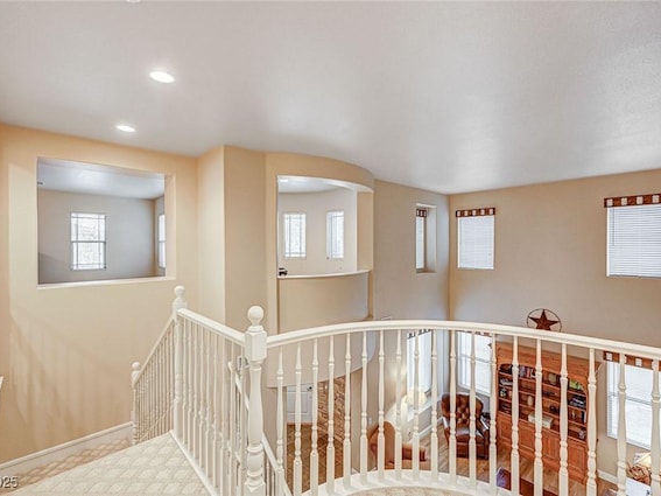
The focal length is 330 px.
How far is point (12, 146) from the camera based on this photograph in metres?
3.12

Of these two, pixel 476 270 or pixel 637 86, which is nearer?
pixel 637 86

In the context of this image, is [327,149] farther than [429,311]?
No

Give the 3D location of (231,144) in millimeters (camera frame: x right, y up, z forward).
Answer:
(-1115, 1164, 3734)

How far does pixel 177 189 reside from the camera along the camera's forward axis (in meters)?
4.18

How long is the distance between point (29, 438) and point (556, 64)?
17.8 ft

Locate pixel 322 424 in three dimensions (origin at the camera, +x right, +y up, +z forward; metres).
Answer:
(-0.16, -3.25, 6.18)

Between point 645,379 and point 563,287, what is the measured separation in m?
1.71

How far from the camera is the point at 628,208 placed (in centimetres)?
532

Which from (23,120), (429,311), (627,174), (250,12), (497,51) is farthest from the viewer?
(429,311)

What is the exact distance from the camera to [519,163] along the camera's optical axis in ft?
15.5

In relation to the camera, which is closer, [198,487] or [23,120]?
[198,487]

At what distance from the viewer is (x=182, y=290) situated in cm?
240

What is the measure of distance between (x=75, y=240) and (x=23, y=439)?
5.22m

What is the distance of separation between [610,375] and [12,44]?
7.91 metres

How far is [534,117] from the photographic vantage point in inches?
119

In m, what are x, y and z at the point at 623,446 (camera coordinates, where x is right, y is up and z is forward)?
(1.36, -0.92, 1.58)

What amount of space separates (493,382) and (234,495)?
1.55m

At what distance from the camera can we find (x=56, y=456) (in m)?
3.35

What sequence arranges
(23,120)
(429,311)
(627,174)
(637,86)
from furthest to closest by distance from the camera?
(429,311) > (627,174) > (23,120) > (637,86)

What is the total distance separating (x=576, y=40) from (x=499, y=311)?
225 inches

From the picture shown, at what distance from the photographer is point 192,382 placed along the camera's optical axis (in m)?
2.17

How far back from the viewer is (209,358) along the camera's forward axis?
194 centimetres
